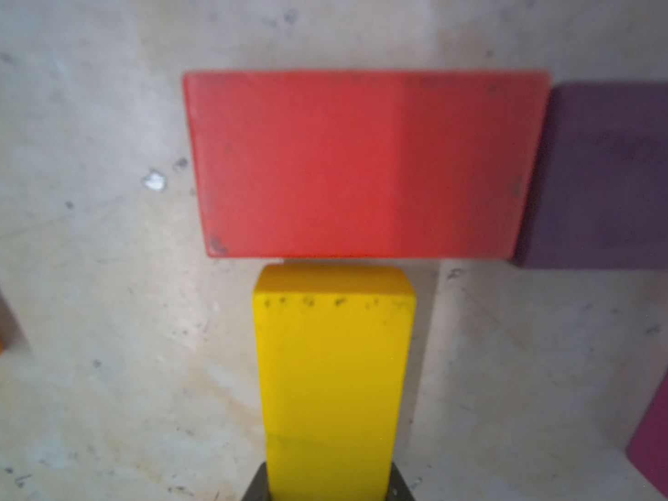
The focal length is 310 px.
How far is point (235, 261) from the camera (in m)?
0.072
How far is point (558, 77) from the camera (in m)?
0.058
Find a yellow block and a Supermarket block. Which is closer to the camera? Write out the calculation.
Yellow block: pixel (333, 489), depth ≈ 7.6 cm
Supermarket block: pixel (345, 165), depth ≈ 5.2 cm
Compare the depths: 5.2 < 7.6
Closer to the camera: Supermarket block
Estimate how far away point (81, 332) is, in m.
0.079
